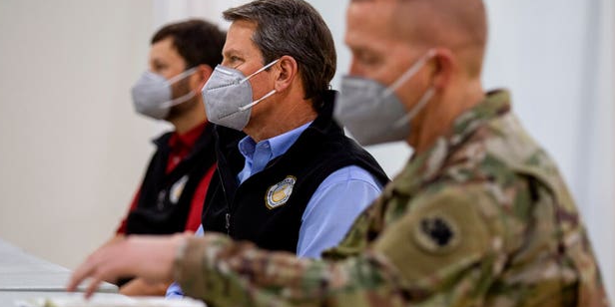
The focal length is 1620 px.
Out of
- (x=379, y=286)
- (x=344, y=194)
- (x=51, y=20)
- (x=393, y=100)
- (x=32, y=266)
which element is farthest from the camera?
(x=51, y=20)

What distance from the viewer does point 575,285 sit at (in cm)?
213

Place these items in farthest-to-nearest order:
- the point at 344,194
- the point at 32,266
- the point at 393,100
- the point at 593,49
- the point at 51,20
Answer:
the point at 51,20, the point at 593,49, the point at 32,266, the point at 344,194, the point at 393,100

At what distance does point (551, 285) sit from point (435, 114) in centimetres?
37

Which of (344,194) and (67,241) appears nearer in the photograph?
(344,194)

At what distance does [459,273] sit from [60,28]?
710 centimetres

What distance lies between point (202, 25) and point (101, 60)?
2853mm

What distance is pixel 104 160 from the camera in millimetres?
8999

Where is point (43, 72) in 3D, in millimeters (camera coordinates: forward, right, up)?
(8855, -1447, 446)

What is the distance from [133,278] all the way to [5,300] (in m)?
2.26

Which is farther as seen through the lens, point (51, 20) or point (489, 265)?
point (51, 20)

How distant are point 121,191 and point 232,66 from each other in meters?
5.21

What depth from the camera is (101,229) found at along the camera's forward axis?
9101 millimetres

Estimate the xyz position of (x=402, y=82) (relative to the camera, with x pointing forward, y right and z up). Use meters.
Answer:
(2.33, 0.14, 0.10)

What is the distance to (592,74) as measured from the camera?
5.08 metres

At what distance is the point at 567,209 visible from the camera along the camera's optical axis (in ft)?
7.04

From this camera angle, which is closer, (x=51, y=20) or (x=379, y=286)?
(x=379, y=286)

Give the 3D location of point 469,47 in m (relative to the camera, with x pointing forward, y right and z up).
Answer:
(2.29, 0.23, 0.15)

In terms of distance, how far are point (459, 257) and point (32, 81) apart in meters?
7.12

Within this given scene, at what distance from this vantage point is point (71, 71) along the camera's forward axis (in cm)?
887

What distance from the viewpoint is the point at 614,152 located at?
5.08 meters

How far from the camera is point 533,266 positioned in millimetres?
2070

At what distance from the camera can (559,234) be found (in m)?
2.10
